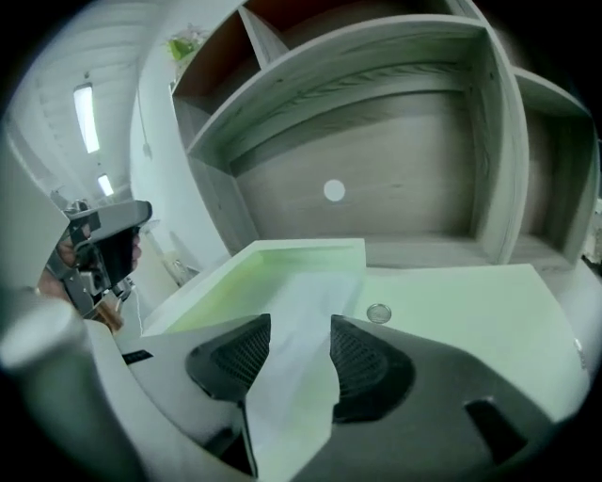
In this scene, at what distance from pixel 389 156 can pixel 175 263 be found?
170.7 centimetres

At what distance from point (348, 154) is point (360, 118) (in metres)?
0.078

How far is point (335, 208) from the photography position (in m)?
0.338

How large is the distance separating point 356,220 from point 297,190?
0.553 feet

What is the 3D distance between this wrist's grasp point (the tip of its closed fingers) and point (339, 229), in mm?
289

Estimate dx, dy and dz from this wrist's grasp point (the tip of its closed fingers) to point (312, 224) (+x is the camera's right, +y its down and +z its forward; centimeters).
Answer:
(3.8, -10.3, 28.6)

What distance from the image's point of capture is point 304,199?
1.189 feet

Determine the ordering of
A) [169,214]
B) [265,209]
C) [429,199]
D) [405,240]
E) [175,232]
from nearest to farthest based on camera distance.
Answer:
[429,199] < [405,240] < [265,209] < [169,214] < [175,232]

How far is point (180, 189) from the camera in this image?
2.326 feet

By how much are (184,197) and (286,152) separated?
0.802m

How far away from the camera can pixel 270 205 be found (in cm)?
42.5

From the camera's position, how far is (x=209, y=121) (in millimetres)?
209

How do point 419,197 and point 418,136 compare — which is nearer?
point 418,136

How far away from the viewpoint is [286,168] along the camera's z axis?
33.8 centimetres

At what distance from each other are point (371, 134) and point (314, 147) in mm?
122

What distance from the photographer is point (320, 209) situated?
0.358 meters

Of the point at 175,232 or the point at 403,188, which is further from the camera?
the point at 175,232

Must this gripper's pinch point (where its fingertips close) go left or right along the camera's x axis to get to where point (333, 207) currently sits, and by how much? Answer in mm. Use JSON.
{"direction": "right", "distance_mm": 85}

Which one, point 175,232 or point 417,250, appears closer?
point 417,250

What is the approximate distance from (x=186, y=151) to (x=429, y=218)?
2.043 feet

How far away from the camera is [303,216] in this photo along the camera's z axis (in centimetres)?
39.2

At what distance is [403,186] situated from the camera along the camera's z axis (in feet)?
0.796

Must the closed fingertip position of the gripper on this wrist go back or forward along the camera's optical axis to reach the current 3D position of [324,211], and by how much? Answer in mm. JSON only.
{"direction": "forward", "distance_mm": 248}

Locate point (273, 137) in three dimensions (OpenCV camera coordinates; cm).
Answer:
(-7.0, -26.0, 30.3)

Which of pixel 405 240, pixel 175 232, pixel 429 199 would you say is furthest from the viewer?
pixel 175 232

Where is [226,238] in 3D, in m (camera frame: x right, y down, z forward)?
(-0.233, -0.011, 0.409)

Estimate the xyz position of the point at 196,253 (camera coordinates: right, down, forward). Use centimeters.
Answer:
(-96.6, 10.4, 112.7)
